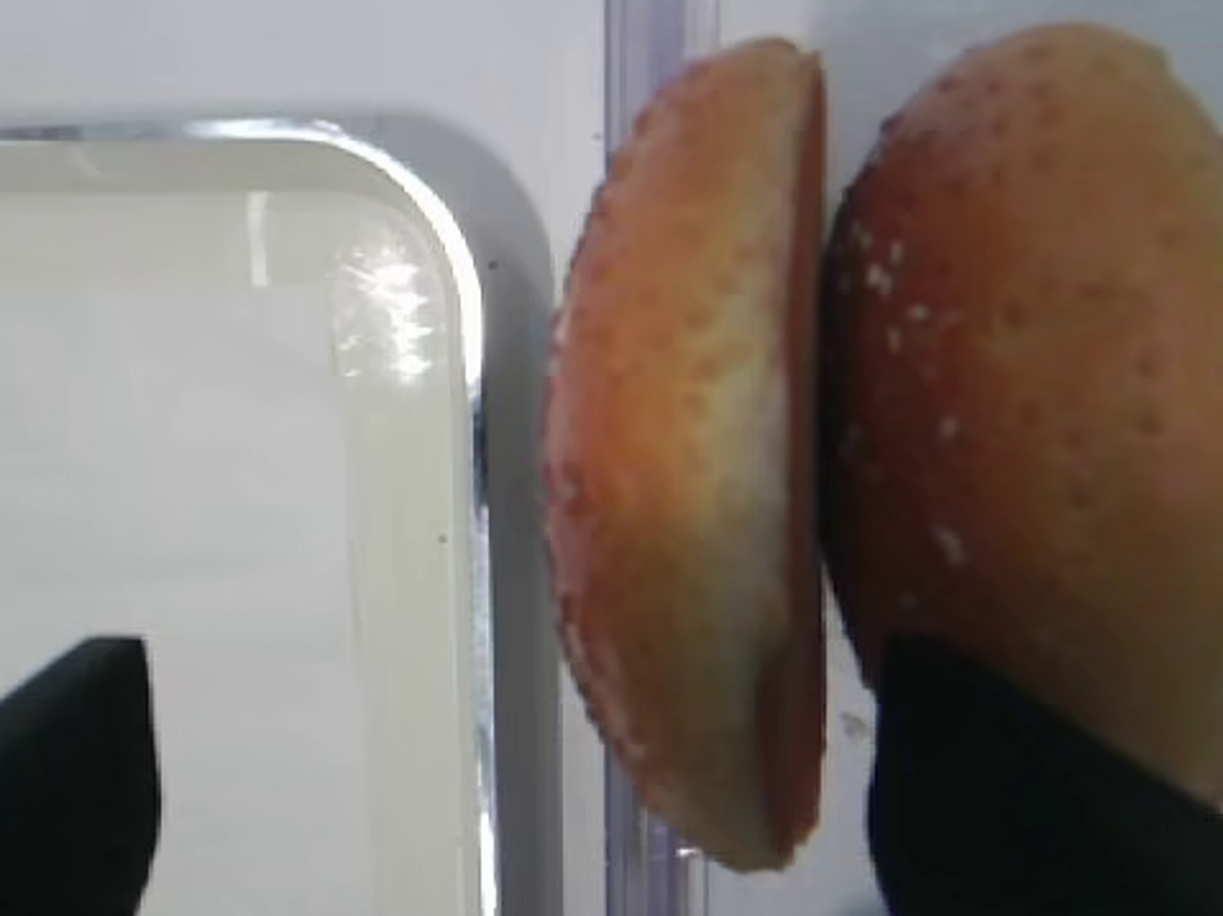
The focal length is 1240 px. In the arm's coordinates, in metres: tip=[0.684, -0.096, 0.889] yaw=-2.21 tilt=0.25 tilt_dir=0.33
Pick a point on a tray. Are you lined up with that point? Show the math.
Tray: at (461, 551)
Where the gripper would land: (626, 480)
Gap right in the image ≈ -0.028 m
Gap up in the image ≈ -0.014 m
Image right, in the arm's axes = (cos(yaw), sin(yaw)) = (cos(-2.21), sin(-2.21)) = (-0.597, -0.803)
Image up, in the arm's axes = (-sin(yaw), cos(yaw)) = (0.803, -0.597)
Move = gap right × image right + gap up × image up = -0.028 × (-0.597, -0.803) + (-0.014) × (0.803, -0.597) = (0.005, 0.031) m
New position = tip + move = (0.684, -0.096) + (0.005, 0.031) = (0.689, -0.065) m
Distance to move = √(0.005² + 0.031²) = 0.031 m
Lined up (within 0.02 m)? 0.031 ≥ 0.02, so no
